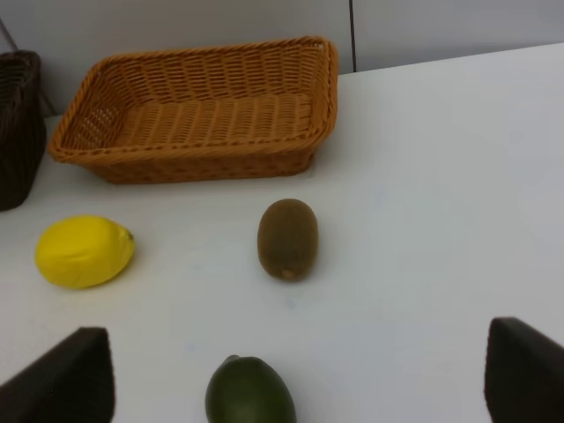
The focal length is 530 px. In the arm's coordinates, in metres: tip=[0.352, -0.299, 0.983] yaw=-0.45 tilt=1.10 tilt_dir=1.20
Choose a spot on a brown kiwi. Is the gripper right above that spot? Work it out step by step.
Brown kiwi: pixel (286, 239)
Where the gripper would land: below the picture
Gap right in the picture ≈ -0.033 m
Gap up in the picture ≈ 0.218 m
Picture right, in the arm's axes = (cos(yaw), sin(yaw)) = (cos(-0.45), sin(-0.45)) = (0.900, -0.435)
Picture up, in the arm's axes = (-sin(yaw), cos(yaw)) = (0.435, 0.900)
Move = gap right × picture right + gap up × picture up = -0.033 × (0.900, -0.435) + 0.218 × (0.435, 0.900) = (0.065, 0.211) m
New position = tip + move = (0.352, -0.299) + (0.065, 0.211) = (0.417, -0.088) m
Distance to move = √(0.065² + 0.211²) = 0.221 m
Lined up (within 0.02 m)? 0.221 ≥ 0.02, so no
